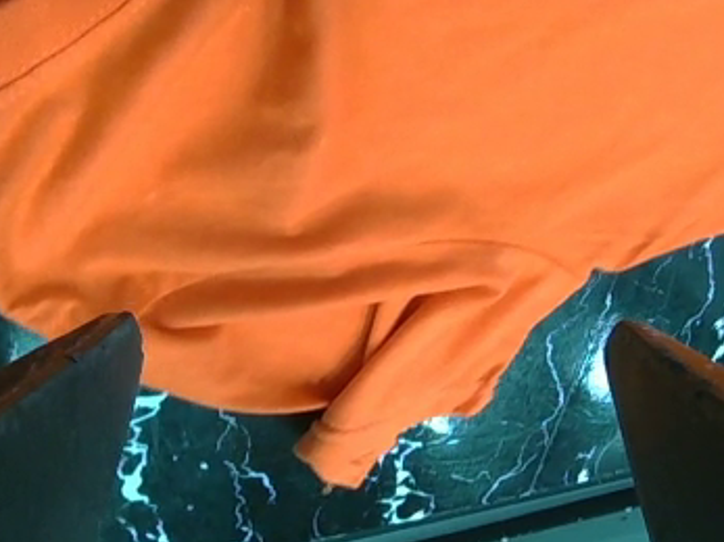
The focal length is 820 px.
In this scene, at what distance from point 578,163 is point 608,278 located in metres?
0.075

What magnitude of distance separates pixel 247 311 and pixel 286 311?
1.4 cm

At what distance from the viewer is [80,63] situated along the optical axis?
21.6 cm

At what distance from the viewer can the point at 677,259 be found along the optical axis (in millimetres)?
358

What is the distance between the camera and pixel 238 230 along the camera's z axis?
271 mm

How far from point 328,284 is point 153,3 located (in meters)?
0.118

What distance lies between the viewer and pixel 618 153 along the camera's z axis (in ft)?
0.985

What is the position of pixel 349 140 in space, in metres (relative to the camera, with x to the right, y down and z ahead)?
(-0.004, -0.042, 0.263)

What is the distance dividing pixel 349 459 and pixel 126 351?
22.7 centimetres

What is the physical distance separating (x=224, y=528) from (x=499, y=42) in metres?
0.264

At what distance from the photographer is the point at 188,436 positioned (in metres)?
0.343

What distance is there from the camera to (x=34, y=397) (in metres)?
0.106

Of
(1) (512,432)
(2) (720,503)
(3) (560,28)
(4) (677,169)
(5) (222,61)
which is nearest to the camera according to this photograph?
(2) (720,503)

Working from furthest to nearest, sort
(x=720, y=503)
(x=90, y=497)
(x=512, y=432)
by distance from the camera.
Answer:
(x=512, y=432), (x=90, y=497), (x=720, y=503)

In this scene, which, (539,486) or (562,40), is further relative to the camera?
(539,486)

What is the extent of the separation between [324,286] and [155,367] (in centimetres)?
6.7

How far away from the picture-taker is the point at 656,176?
0.315 m

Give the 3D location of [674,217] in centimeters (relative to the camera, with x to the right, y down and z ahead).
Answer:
(13.0, -2.2, 33.4)

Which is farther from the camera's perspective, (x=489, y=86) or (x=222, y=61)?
(x=489, y=86)

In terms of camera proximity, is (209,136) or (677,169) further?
(677,169)

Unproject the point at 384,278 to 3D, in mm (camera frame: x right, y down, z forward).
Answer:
(9, 2, 295)

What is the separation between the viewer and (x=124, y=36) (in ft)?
0.705

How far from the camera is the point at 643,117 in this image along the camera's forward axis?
293 millimetres
